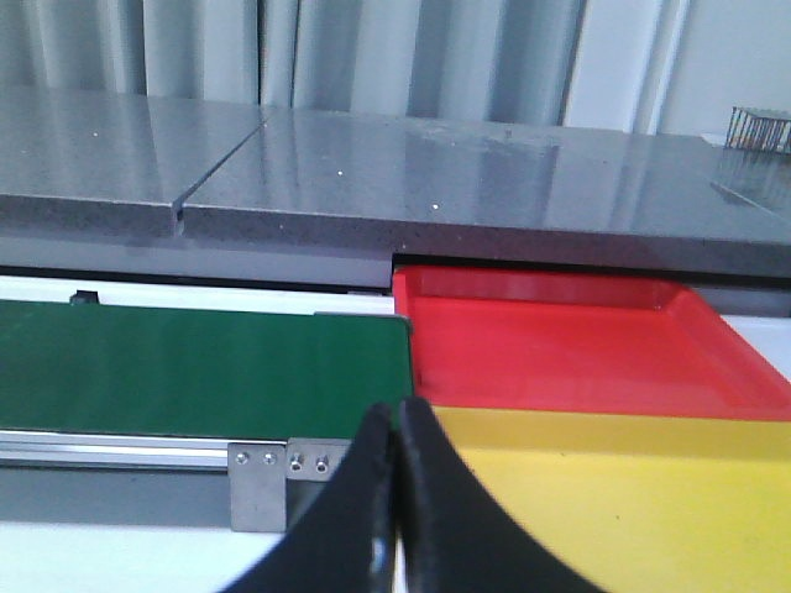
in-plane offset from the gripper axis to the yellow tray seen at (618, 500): right by 5.9 inches, down by 8.4 inches
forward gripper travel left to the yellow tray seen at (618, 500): 9.4 inches
